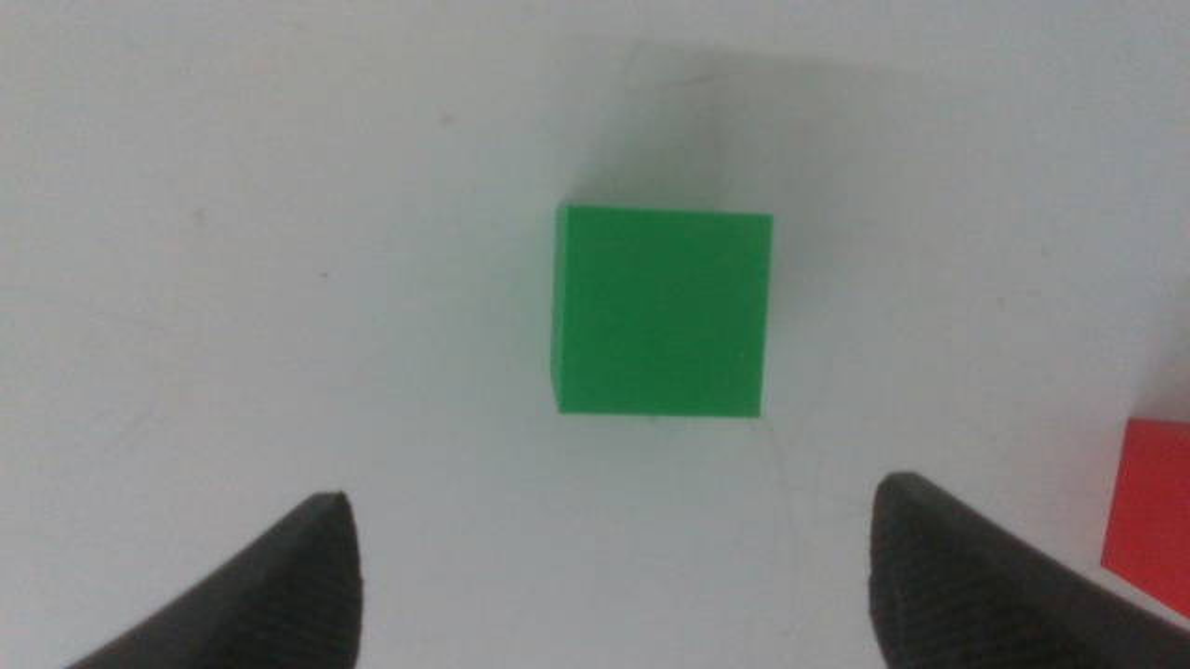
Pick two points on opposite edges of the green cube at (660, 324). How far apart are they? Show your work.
Physical size ≈ 4.9 cm
Opposite edges: (656, 415), (665, 211)
Apparent size = sqrt((665 - 656)^2 + (415 - 211)^2) = 204 px
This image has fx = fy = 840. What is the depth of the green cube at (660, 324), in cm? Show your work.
Distance from the camera = focal length * physical size / apparent size = 840 * 4.9 / 204 = 20.2 cm
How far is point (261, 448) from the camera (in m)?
0.249
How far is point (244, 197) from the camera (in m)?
0.240
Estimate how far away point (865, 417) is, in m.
0.264
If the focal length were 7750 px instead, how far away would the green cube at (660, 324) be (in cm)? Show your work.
Distance from the camera = focal length * physical size / apparent size = 7750 * 4.9 / 204 = 186.2 cm
